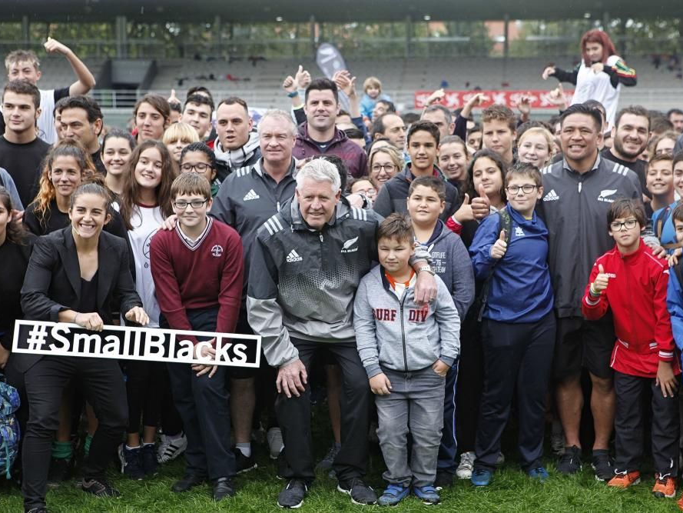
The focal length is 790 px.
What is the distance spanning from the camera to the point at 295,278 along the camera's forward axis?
196 inches

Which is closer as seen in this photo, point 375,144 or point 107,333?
point 107,333

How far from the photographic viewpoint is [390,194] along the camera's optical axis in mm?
5631

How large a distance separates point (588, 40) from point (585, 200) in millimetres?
4107

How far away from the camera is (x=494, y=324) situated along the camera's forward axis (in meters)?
5.29

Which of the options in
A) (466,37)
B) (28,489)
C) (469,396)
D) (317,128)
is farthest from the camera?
(466,37)

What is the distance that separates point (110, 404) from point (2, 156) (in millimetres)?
2499

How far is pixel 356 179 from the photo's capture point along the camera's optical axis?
6.32 m

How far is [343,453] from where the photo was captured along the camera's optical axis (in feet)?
16.5

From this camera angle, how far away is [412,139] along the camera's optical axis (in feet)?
18.7

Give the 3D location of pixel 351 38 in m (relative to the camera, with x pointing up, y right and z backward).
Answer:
(10.00, 0.46, -36.19)

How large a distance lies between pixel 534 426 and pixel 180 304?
2508 mm

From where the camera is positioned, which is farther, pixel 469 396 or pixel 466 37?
pixel 466 37

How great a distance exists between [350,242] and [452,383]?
1.15 meters

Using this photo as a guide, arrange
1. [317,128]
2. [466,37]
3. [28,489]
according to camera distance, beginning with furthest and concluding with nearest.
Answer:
[466,37] > [317,128] > [28,489]

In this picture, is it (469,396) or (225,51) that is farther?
(225,51)

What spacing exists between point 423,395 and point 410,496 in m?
0.66

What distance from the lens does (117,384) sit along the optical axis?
492 centimetres

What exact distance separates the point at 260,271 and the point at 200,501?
1.48m

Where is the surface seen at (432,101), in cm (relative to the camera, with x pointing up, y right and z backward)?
(171, 100, -872)

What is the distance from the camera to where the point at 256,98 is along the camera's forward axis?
32.7m

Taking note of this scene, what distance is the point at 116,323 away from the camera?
17.7ft

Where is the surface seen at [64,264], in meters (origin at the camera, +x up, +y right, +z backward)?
(-0.05, -1.69, -4.85)
